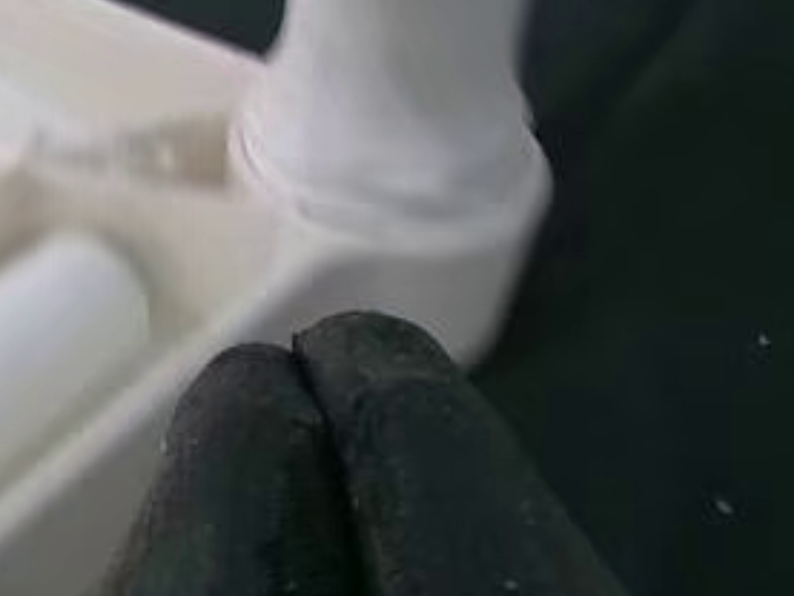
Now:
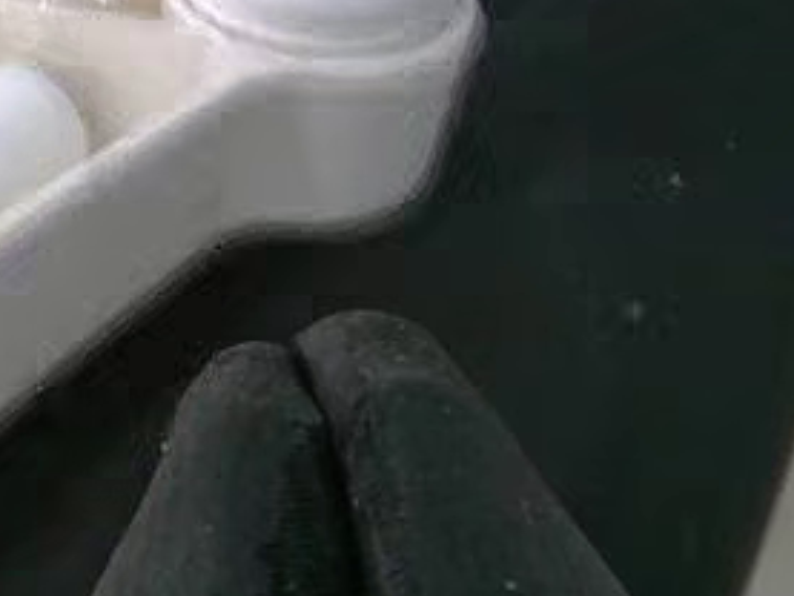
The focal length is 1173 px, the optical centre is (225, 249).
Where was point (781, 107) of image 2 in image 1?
out of view
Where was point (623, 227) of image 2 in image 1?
[706, 395]
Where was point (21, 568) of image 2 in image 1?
out of view
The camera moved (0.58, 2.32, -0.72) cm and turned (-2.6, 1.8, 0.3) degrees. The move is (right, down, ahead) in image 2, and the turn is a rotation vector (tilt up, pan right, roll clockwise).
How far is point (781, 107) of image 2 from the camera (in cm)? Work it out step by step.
Same point in image 1: out of view, so can't triangulate
Depth by eye: about 29.0 cm
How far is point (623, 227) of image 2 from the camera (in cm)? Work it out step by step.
Same point in image 1: (706, 395)
Lens distortion: small
Without the rotation = (706, 395) rotated by (2.6, -1.8, -0.3) degrees = (662, 337)
Disparity in y = 337 - 227 = 110 px
Pixels from centre = 337 - 249 = 88 px
Depth = (focal length * move down - pixels from centre * move ahead) / disparity = (1173 * 2.32 - 88 * (-0.72)) / 110 = (2721.36 - (-63.36)) / 110 = 2784.72 / 110 = 25.3 cm
